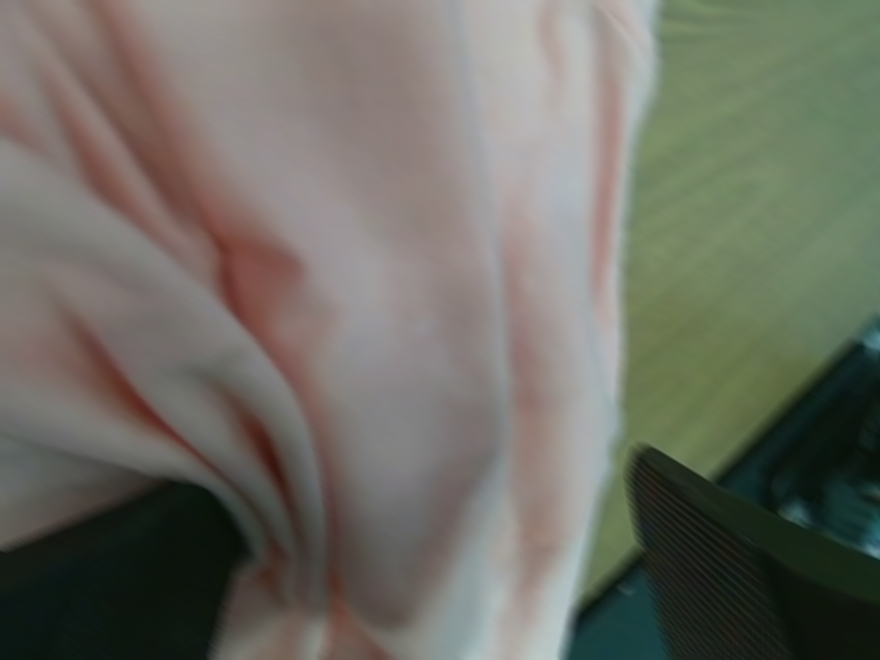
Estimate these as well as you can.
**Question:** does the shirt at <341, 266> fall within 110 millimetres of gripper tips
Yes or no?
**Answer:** yes

